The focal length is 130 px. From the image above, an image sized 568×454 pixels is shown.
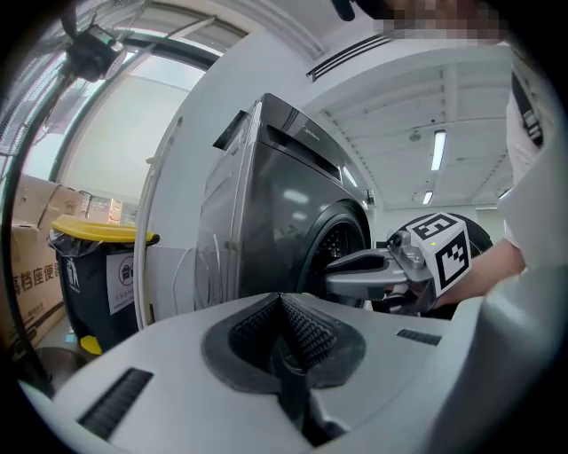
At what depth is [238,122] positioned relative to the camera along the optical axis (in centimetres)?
25.5

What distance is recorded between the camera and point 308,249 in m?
0.22

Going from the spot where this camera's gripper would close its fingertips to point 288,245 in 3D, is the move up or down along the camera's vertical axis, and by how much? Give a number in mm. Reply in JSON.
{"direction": "up", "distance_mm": 31}

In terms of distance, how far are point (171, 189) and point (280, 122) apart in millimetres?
767

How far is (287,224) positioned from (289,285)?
0.09 m

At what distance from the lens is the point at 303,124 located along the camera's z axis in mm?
216

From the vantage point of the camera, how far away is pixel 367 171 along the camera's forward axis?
3.06 m

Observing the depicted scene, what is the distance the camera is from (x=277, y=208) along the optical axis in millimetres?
175

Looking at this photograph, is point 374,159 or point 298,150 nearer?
point 298,150

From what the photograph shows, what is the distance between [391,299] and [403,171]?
4.11m

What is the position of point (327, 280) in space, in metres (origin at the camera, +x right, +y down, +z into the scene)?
(0.058, 0.067, 0.163)

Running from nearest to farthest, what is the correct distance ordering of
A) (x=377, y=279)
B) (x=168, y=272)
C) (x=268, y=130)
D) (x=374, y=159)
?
(x=377, y=279)
(x=268, y=130)
(x=168, y=272)
(x=374, y=159)

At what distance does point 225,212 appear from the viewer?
0.660ft

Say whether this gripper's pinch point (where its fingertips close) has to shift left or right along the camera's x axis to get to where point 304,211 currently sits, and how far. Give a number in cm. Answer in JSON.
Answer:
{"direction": "right", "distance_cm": 2.6}

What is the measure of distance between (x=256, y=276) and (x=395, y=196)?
18.903 ft

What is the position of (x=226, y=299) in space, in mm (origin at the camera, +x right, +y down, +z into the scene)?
(-74, 94, 161)

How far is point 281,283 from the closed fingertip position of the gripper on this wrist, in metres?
0.08

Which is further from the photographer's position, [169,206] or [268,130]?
[169,206]

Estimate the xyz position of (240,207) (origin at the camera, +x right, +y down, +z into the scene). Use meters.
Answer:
(-0.049, -0.026, 0.154)

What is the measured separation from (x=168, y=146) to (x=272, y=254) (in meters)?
0.48

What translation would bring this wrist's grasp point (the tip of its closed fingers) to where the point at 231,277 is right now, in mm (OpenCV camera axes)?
(-71, 6, 44)

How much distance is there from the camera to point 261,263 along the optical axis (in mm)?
163

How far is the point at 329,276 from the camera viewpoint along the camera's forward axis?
0.17m

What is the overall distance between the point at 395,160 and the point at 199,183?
12.168ft

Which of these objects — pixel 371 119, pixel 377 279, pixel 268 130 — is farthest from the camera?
pixel 371 119

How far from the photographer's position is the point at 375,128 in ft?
5.66

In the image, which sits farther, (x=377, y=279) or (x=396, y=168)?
(x=396, y=168)
